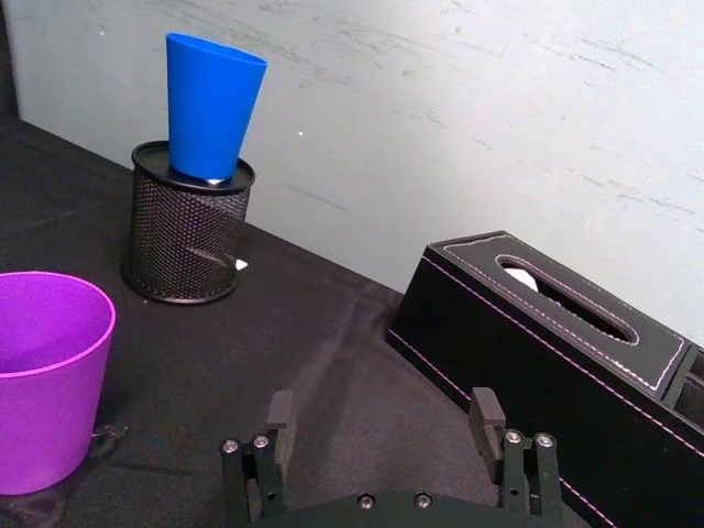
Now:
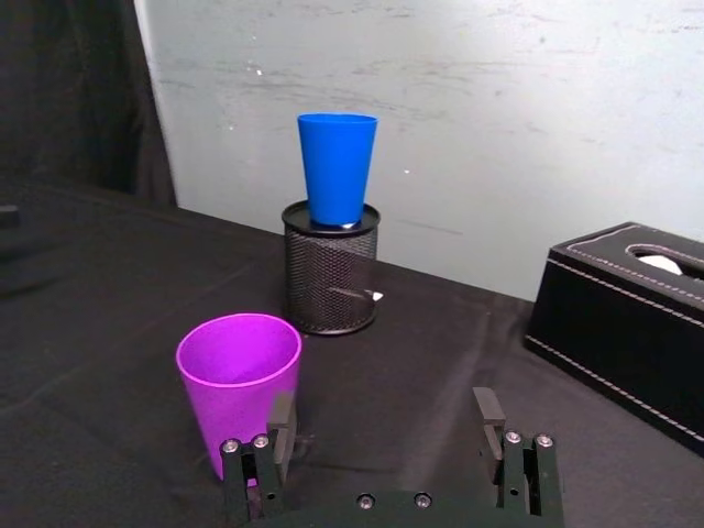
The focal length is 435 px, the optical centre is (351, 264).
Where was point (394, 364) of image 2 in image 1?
[245, 346]
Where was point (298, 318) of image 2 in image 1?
[139, 279]
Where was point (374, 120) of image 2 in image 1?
[263, 63]
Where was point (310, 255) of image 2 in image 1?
[162, 208]
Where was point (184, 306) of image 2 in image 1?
out of view
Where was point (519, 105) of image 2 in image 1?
[424, 90]
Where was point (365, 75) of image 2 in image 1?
[273, 14]
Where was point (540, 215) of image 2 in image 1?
[423, 205]
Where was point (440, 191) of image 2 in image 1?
[332, 162]
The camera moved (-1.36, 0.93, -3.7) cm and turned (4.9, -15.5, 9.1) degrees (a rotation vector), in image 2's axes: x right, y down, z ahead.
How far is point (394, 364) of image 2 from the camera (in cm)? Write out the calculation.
Same point in image 1: (245, 346)
Lens distortion: small
Corrected for the turn = (245, 346) rotated by (-4.9, 15.5, -9.1) degrees = (380, 389)
Disparity in y = 389 - 364 = 25 px
Pixels from centre = 389 - 264 = 125 px
Depth = (focal length * move down - pixels from centre * move ahead) / disparity = (435 * 0.93 - 125 * (-3.7)) / 25 = (404.55 - (-462.5)) / 25 = 867.05 / 25 = 34.7 cm
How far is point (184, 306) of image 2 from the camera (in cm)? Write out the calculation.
Same point in image 1: out of view, so can't triangulate
Estimated depth: about 41.0 cm
